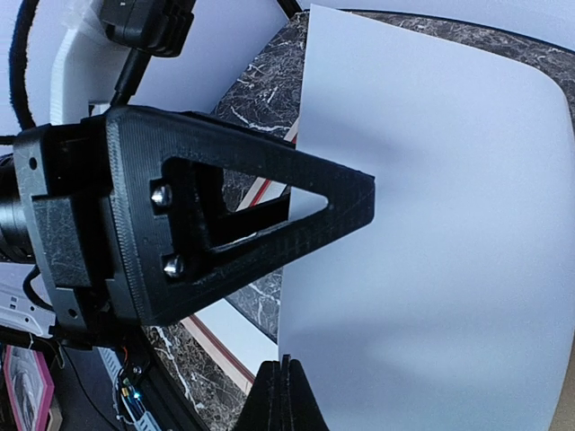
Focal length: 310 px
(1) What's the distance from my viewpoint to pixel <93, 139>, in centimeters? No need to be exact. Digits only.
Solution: 8
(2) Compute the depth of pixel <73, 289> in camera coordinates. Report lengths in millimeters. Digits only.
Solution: 76
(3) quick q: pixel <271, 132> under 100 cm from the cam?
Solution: Yes.
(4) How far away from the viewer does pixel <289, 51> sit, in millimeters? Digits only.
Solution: 546
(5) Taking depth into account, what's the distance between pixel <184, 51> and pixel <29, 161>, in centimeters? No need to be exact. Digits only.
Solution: 58
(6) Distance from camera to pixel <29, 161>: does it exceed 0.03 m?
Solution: Yes.
